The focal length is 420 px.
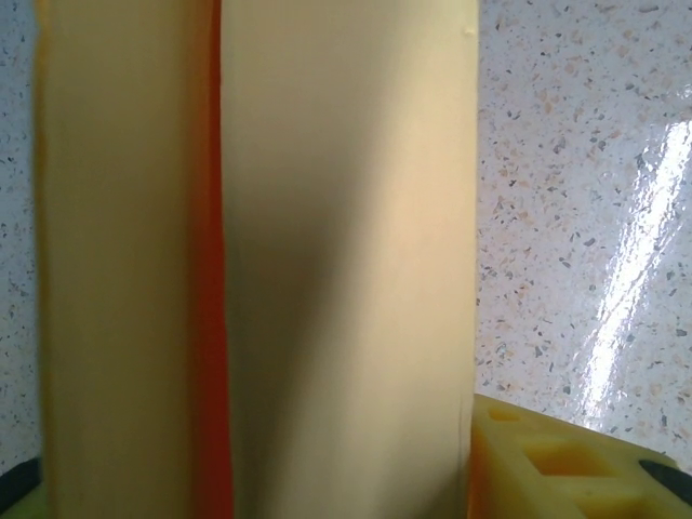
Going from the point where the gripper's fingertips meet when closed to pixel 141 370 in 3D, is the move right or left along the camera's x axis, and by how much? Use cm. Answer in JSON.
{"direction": "left", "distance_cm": 3.0}

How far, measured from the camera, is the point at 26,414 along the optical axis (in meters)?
0.20

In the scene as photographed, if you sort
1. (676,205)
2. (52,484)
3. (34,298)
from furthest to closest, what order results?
(34,298)
(676,205)
(52,484)

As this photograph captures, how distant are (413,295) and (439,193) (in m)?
0.02

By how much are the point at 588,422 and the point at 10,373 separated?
0.25m

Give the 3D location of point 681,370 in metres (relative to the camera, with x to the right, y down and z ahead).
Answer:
(0.123, 0.041, 0.153)

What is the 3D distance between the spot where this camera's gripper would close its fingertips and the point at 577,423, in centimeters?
11.3

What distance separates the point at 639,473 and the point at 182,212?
75 mm

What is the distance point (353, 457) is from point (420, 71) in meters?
0.06

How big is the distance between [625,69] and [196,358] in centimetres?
17.5

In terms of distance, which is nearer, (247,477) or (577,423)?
(247,477)

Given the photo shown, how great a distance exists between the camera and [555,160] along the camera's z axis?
157mm

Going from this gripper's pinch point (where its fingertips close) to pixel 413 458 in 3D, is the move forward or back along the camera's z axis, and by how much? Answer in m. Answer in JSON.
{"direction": "back", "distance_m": 0.029}

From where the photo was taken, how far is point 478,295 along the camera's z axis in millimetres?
163

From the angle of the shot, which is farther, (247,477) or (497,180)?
(497,180)

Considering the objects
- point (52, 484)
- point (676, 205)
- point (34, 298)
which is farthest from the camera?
point (34, 298)

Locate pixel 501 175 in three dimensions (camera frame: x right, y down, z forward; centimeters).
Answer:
(5.9, -3.2, 16.0)

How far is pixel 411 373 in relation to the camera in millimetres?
63

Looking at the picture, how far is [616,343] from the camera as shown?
15.6 centimetres

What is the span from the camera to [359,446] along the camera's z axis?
0.204ft

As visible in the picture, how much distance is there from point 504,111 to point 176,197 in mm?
139

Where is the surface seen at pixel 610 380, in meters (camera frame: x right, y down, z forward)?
(0.099, 0.046, 0.157)

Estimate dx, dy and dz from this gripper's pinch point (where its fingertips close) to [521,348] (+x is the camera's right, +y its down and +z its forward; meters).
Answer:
(0.066, 0.000, 0.068)

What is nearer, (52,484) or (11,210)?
(52,484)

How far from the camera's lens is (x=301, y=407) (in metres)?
0.06

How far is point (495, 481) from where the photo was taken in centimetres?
6.6

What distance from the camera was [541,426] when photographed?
2.88 inches
